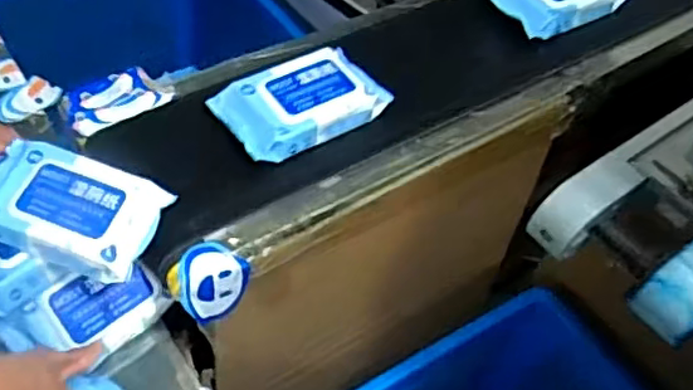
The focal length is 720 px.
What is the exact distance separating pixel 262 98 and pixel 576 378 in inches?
28.57

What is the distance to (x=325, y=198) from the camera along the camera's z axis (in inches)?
30.17

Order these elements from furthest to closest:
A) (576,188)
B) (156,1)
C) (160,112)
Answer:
(156,1)
(160,112)
(576,188)

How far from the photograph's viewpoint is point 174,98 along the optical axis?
2.658 ft

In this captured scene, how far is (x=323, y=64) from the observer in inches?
32.53

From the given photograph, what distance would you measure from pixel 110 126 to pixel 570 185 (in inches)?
18.90

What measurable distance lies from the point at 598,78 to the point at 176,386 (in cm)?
63.7

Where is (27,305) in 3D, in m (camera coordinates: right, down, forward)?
(-0.311, 0.106, 0.678)

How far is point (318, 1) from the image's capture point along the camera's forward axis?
155.2 centimetres

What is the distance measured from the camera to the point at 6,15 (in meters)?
1.544

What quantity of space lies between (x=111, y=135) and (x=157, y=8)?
3.028 ft

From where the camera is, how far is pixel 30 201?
0.663 m

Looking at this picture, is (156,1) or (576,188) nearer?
(576,188)

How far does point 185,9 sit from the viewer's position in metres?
1.620

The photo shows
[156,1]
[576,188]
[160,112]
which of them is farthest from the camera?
[156,1]

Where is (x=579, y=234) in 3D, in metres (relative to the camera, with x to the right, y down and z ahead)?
(0.207, 0.034, 0.684)

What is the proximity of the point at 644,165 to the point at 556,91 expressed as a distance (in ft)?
0.790

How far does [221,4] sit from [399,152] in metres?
0.945

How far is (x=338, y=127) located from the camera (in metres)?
0.792

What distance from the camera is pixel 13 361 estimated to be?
571 mm

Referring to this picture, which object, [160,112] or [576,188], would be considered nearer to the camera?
[576,188]

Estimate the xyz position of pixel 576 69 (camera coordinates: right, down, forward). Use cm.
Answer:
(28.5, -15.9, 94.0)
